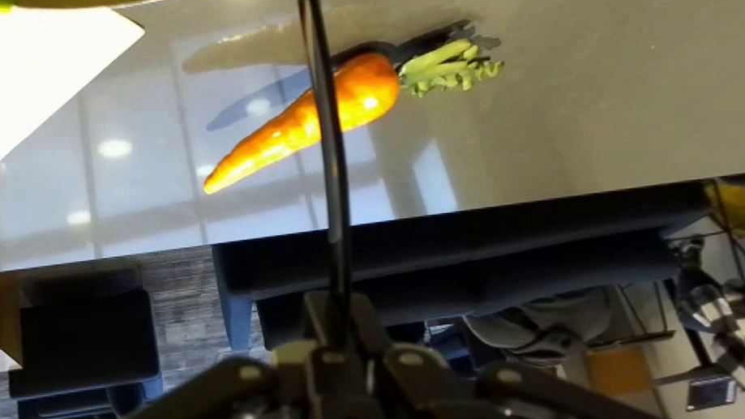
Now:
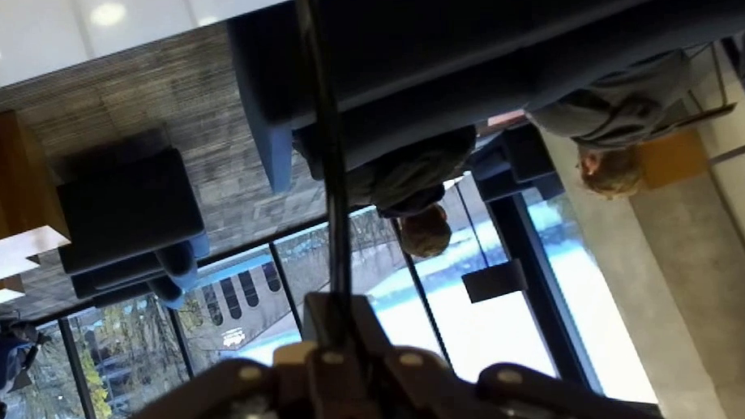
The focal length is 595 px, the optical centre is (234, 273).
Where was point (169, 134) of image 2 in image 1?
[141, 275]
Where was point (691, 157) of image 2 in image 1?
[637, 374]
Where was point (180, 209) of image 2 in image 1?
[138, 350]
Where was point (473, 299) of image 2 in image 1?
out of view
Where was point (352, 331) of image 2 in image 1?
on the gripper
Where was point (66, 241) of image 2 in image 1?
[17, 365]
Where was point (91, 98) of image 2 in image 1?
hidden
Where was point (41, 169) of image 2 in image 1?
[9, 291]
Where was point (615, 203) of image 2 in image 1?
hidden
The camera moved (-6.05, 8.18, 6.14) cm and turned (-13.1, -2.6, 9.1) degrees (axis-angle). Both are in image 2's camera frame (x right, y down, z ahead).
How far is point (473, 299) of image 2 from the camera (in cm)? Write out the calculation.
In image 1: out of view, so can't triangulate
Estimated depth ≈ 603.4 cm
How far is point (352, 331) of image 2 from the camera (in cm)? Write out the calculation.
In image 1: it moves with the camera, so can't triangulate
Estimated depth ≈ 14.4 cm
